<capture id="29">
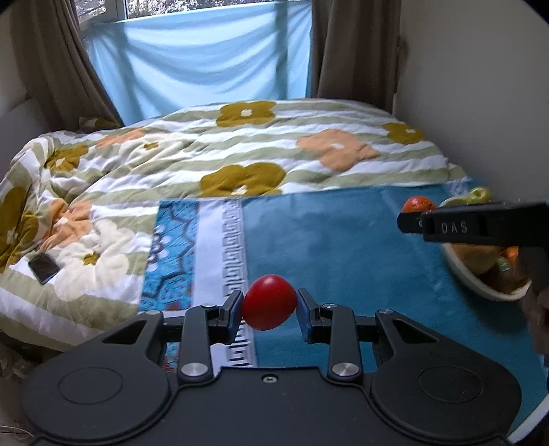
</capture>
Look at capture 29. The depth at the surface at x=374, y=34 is 1011 mm.
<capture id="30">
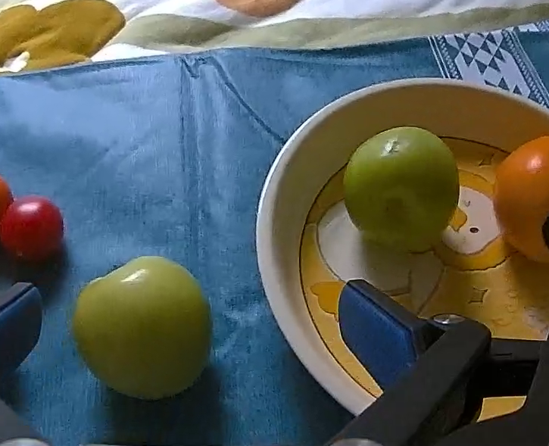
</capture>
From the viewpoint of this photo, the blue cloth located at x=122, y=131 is 309 mm away.
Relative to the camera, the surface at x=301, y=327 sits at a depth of 208 mm.
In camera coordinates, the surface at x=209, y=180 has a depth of 290 mm.
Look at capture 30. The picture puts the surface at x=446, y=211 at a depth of 236 mm.
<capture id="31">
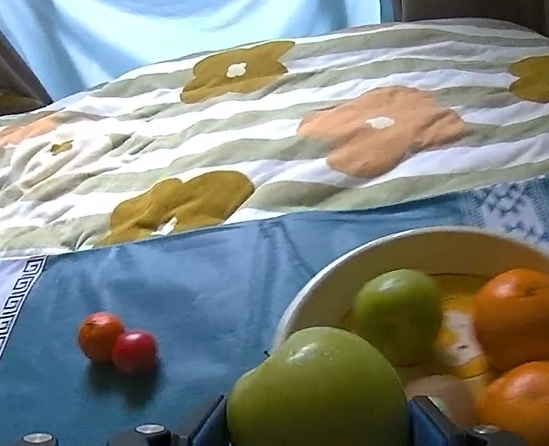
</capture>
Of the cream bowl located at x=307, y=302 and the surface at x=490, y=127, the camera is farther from the surface at x=490, y=127.
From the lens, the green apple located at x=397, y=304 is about 269 mm away.
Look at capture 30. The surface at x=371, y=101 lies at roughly 284 mm from the camera.
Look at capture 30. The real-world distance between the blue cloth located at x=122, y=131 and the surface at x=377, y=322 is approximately 225 mm.
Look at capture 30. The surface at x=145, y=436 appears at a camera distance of 210 mm.
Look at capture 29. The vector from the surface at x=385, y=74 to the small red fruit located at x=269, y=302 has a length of 1596 mm.
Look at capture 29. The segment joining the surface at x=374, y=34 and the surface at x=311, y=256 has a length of 1464 mm.
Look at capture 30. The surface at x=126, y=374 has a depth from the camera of 198 mm.
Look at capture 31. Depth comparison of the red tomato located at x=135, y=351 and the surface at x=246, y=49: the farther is the surface at x=246, y=49.
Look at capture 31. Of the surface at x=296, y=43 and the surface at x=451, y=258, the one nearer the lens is the surface at x=451, y=258.
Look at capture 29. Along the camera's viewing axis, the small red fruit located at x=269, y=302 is 133 mm out.
